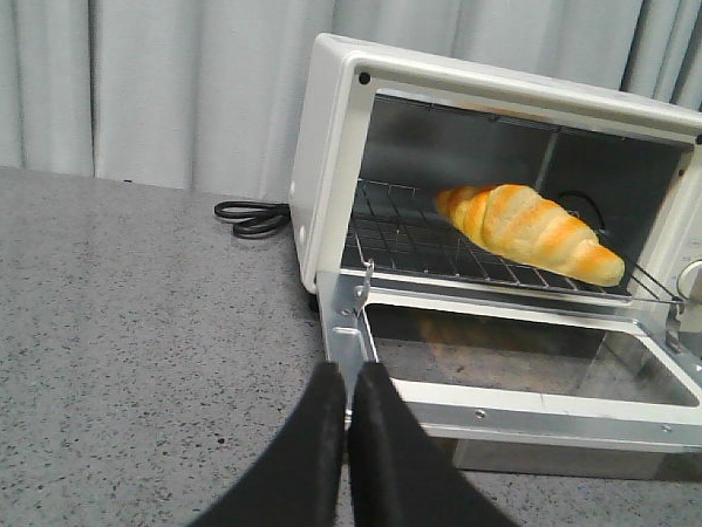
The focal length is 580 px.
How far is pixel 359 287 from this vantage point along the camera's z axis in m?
0.429

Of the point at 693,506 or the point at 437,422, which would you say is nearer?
the point at 437,422

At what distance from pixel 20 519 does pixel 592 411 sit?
30.1 cm

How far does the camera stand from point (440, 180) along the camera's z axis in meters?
0.665

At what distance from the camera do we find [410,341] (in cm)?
44.9

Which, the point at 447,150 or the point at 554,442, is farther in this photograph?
the point at 447,150

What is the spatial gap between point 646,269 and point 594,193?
10.5cm

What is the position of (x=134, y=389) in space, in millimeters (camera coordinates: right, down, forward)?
(-127, 74, 344)

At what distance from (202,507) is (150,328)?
15.8cm

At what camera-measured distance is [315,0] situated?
0.614m

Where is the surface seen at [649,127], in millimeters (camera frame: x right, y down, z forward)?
(222, -102, 429)

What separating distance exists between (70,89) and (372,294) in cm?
41.5

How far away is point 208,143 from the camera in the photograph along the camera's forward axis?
0.671m

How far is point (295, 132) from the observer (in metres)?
0.664

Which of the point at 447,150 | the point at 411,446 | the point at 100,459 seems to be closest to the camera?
the point at 411,446

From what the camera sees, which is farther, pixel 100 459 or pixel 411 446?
pixel 100 459

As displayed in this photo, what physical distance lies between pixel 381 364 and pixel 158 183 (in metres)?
0.612

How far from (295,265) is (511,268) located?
0.636 feet

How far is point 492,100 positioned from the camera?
0.399 metres

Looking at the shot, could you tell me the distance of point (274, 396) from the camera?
1.187ft

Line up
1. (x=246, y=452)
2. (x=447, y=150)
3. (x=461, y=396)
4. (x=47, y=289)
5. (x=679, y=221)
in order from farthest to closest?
(x=447, y=150) > (x=679, y=221) > (x=47, y=289) > (x=461, y=396) > (x=246, y=452)

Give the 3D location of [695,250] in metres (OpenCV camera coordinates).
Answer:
(0.279, -0.011, 0.471)

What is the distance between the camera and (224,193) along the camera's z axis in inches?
27.04
